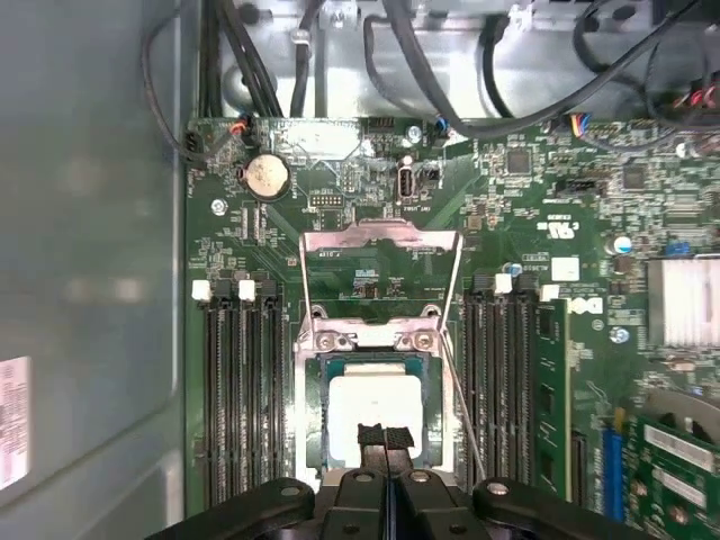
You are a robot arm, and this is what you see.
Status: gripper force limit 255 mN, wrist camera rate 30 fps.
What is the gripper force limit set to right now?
The gripper force limit is set to 255 mN.
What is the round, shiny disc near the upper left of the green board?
It's a coin cell battery sitting in its holder.
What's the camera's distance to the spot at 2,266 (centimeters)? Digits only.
10.5
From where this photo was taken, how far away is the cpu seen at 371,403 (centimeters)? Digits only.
20.7
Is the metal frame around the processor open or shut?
It's open, with its top plate swung up away from the processor.
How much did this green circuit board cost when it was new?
The photo can't tell me what the circuit board cost.
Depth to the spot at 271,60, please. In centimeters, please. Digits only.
23.6
